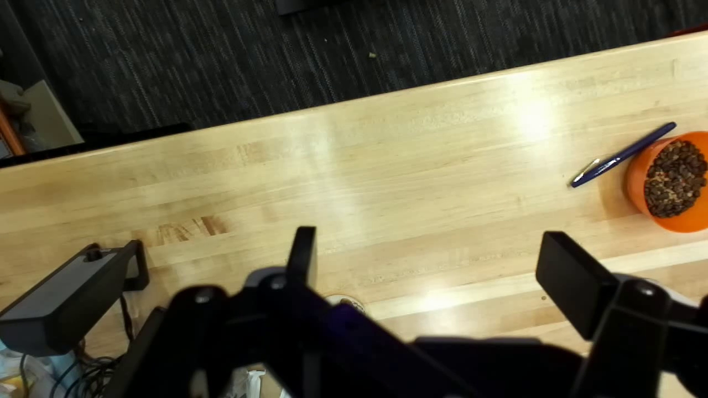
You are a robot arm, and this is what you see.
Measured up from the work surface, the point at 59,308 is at 0.151 m.
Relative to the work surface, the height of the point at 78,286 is 0.115 m.
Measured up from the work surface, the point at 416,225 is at 0.000 m.
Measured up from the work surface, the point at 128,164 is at 0.000 m.
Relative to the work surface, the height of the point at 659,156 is 0.022 m.
